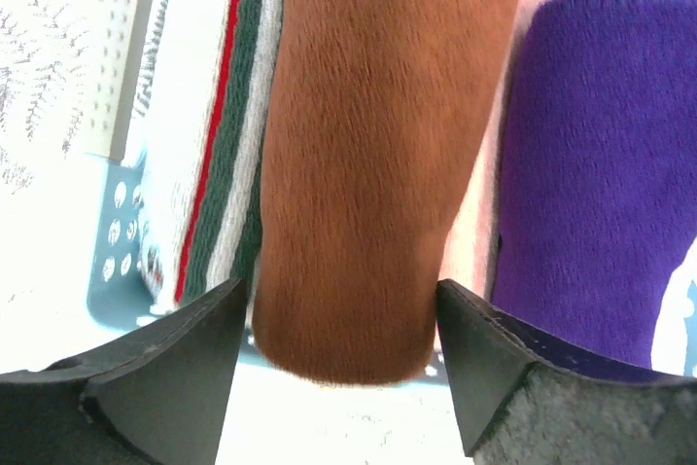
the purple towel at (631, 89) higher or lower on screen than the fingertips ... higher
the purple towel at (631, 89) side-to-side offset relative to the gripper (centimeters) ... 9.4 to the right
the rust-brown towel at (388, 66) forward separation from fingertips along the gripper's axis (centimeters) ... 2.8
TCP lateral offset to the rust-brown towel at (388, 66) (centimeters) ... 1.3 to the right
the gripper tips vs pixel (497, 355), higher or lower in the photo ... higher
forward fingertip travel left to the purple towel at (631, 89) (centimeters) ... 4.1
